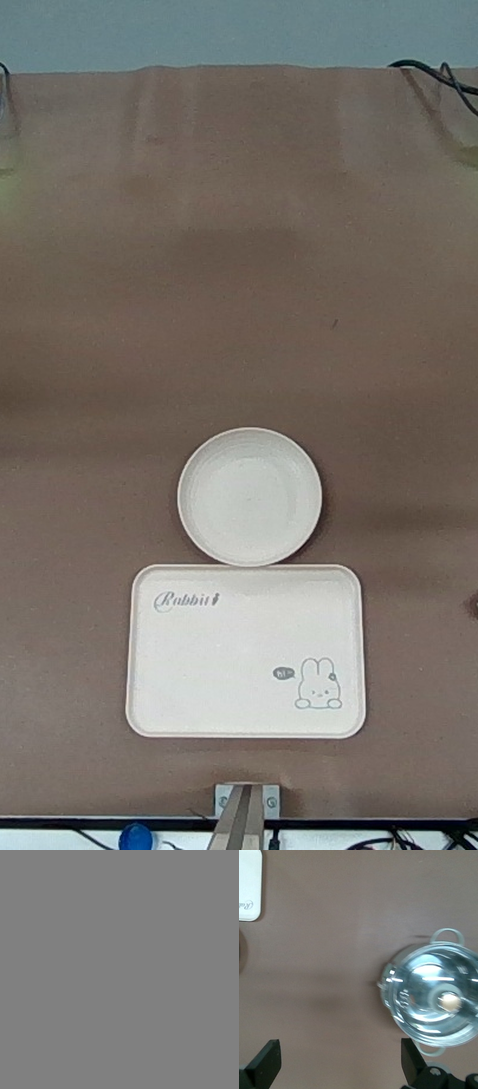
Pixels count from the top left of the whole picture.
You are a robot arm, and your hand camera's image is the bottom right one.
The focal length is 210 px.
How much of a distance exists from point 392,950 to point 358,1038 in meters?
0.286

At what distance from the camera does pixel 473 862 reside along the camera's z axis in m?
0.564

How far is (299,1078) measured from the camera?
648mm

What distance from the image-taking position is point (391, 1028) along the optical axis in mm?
618

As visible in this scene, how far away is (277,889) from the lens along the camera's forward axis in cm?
59.7

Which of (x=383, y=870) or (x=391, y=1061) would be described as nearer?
(x=383, y=870)

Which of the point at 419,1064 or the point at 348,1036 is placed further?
the point at 348,1036

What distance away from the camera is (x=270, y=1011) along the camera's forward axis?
2.076ft

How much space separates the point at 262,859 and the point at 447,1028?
694 mm

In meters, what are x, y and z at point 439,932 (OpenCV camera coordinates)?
(0.230, -0.106, 0.582)

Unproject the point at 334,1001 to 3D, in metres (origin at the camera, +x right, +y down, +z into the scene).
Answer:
(-0.073, 0.097, 0.620)

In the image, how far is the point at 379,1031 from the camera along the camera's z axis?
0.621 metres

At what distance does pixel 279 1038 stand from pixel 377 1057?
12.25 inches

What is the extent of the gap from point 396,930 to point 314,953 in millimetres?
250

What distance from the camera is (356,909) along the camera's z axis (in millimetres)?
591

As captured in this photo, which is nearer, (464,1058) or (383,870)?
(383,870)

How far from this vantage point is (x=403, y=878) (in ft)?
1.891
